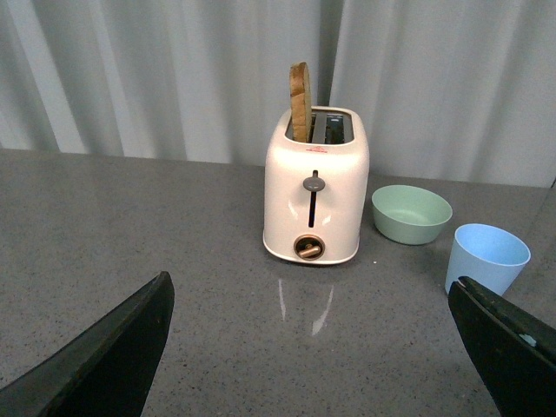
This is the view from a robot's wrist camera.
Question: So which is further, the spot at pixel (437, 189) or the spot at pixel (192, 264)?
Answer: The spot at pixel (437, 189) is further away.

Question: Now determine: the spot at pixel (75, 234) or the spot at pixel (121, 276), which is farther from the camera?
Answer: My answer is the spot at pixel (75, 234).

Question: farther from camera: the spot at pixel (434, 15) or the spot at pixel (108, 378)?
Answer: The spot at pixel (434, 15) is further.

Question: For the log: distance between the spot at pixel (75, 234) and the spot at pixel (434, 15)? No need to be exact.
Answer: Approximately 69 cm.

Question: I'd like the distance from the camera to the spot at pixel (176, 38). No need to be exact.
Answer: About 65 cm.

